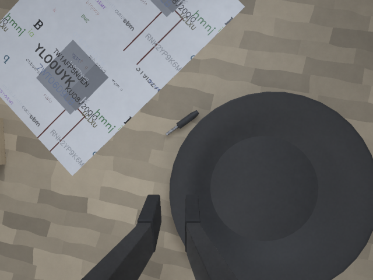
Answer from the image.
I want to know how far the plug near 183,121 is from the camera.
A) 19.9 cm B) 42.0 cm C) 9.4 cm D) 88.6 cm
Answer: A
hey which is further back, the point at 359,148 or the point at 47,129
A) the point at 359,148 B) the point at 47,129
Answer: B
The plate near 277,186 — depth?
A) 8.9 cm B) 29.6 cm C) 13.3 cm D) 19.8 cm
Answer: D
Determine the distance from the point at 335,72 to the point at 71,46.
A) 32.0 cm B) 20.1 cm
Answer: A
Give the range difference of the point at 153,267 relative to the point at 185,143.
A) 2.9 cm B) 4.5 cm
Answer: A
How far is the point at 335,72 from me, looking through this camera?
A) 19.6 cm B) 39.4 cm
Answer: A
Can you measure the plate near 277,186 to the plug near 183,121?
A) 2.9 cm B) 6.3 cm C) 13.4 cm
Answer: C
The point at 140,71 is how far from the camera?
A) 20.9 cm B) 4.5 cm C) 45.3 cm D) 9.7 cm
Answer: A
